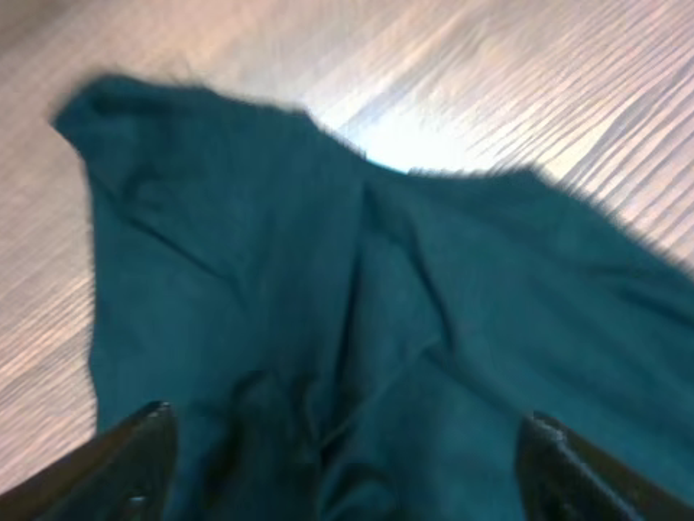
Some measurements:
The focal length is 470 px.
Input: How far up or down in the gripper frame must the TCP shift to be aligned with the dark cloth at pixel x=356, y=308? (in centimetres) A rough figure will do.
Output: down: 7
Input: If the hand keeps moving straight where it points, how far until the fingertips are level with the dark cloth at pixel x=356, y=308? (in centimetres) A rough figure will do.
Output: 15
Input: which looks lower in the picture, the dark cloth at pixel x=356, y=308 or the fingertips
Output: the fingertips
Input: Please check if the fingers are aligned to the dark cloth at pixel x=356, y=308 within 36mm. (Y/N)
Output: N
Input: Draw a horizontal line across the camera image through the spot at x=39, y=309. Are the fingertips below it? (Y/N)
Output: Y
